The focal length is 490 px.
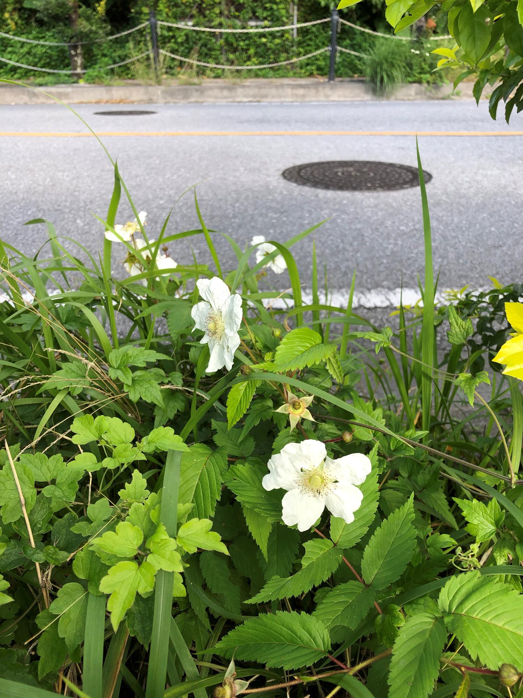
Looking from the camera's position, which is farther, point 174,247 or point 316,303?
point 174,247

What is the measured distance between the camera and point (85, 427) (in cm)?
81

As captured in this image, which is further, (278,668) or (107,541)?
(278,668)

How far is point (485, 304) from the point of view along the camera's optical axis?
1943mm

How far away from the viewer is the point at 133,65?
1006cm

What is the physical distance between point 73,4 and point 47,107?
3666 millimetres

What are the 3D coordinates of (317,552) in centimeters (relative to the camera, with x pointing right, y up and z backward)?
(8, -31, -74)

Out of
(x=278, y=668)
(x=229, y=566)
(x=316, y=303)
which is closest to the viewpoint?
(x=278, y=668)

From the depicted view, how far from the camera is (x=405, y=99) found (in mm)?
8594

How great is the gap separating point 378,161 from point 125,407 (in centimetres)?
421

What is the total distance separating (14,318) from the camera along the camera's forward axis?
1284 millimetres

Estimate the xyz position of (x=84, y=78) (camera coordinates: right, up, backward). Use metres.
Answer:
(-3.55, 5.45, -9.96)

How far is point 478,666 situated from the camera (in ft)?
2.31

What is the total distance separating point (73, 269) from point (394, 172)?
141 inches

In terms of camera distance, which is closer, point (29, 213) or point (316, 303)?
point (316, 303)

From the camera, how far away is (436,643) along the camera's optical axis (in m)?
0.60

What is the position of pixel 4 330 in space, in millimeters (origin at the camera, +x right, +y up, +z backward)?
(-574, 41, -1104)

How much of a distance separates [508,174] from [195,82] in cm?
699

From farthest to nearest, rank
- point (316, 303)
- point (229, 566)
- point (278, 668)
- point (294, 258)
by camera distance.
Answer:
point (294, 258) → point (316, 303) → point (229, 566) → point (278, 668)

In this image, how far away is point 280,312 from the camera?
1.34 m

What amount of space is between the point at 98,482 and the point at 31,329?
16.0 inches

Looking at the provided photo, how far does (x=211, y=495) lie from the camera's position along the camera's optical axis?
2.65 ft

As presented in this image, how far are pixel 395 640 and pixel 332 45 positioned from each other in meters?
10.5
